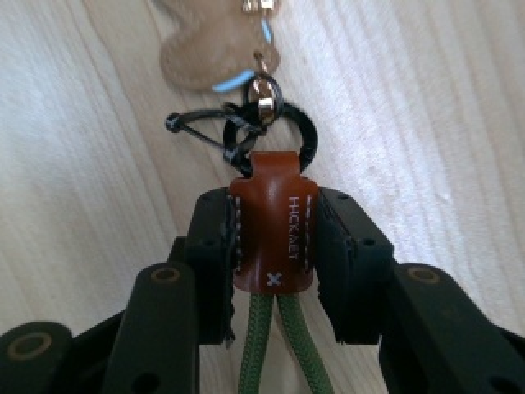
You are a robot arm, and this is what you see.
**Estimate the width of the tan leather charm at <274, 196>: is it above 5 centimeters? Format: JSON**
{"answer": false}

**Regarding the picture, is the tan bear-shaped charm at <207, 53> down or up from the tan leather charm at <274, 196>? Format: JSON**
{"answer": "up"}

